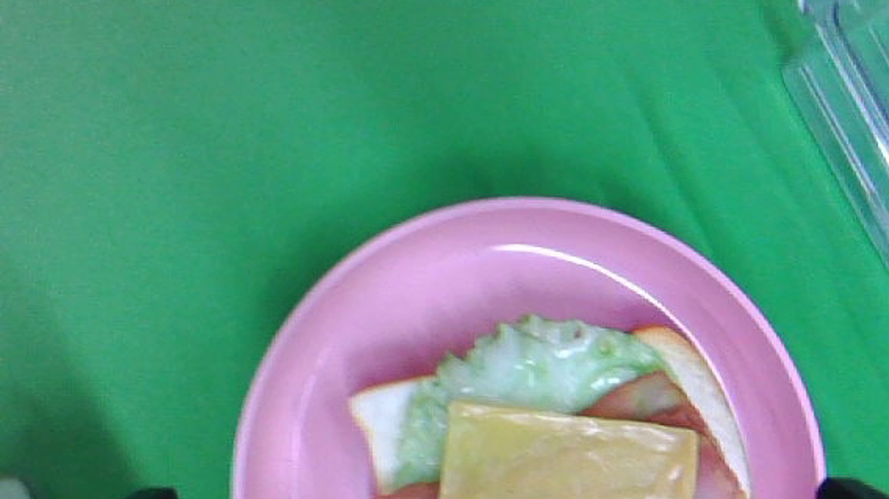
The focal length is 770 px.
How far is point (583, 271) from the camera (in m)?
0.295
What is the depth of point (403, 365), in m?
0.291
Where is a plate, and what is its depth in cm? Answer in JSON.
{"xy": [460, 268], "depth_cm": 29.1}
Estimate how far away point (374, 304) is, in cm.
28.4
